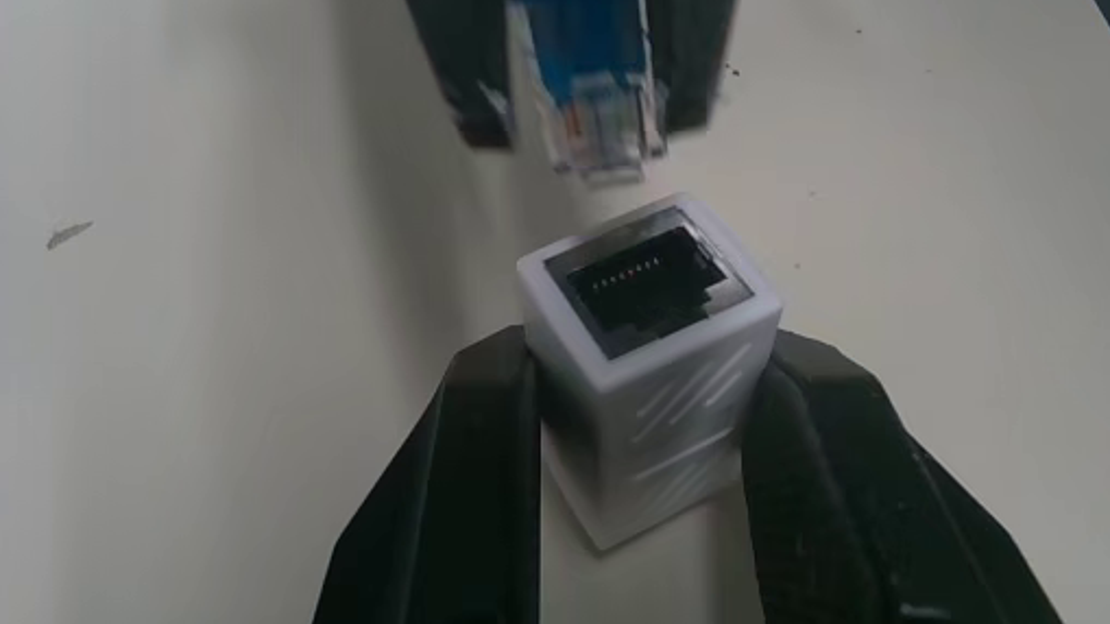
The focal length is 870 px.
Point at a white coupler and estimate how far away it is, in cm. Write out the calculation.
Location: (644, 348)
Endpoints: (562, 405), (780, 301)
Size in pixels = sqrt((780 - 562)^2 + (405 - 301)^2) = 242 px
Physical size: about 2.3 cm
Depth = focal length * physical size / size in pixels = 870 * 2.3 / 242 = 8.3 cm
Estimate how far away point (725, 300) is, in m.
0.080
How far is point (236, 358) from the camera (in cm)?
11.0
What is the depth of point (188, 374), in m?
0.109
